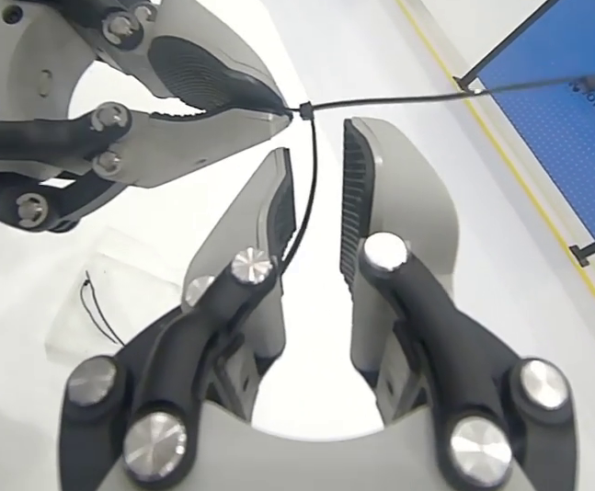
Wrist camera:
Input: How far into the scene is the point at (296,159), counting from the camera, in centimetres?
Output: 63.9 cm.
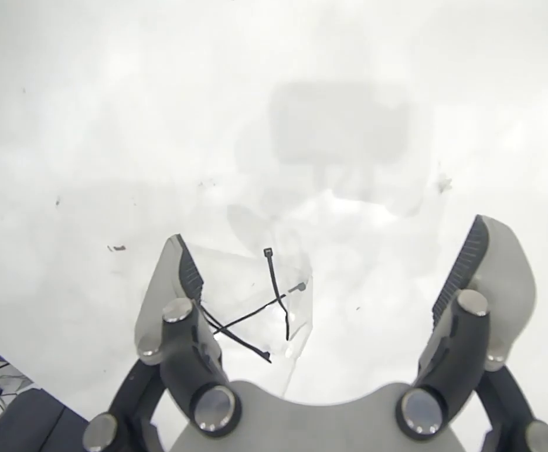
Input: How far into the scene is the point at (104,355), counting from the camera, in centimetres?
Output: 26.0 cm.
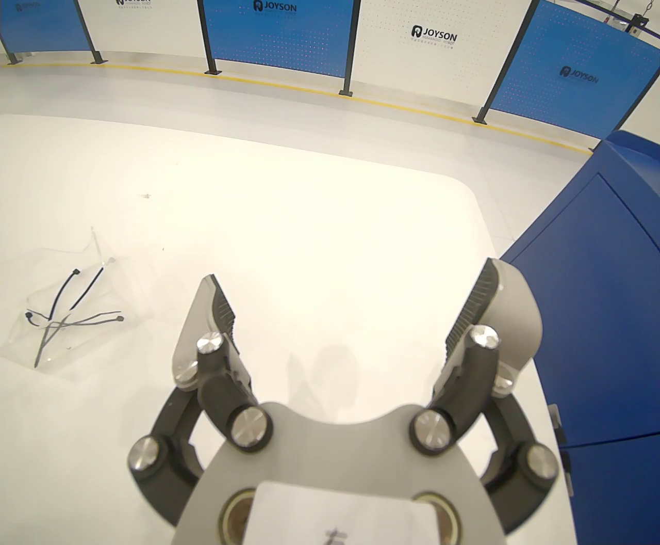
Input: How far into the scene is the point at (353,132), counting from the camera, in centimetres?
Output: 204.0 cm.
